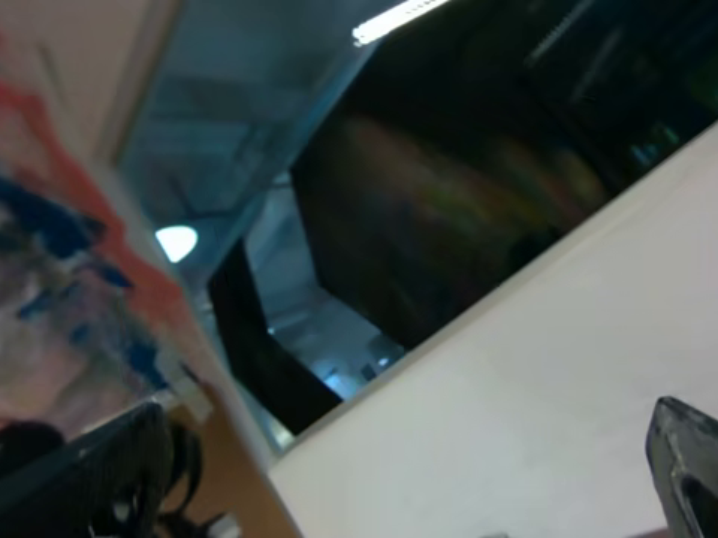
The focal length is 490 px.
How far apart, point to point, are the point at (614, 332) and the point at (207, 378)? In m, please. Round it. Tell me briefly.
approx 1.0 meters
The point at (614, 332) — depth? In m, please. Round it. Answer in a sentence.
The camera is 0.6 meters from the point at (614, 332).
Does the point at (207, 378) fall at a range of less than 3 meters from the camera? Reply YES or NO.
YES
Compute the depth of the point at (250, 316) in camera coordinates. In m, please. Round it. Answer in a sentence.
That's 1.8 meters.
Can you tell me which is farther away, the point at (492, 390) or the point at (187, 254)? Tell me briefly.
The point at (187, 254), I'd say.
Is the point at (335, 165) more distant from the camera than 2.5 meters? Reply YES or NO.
NO
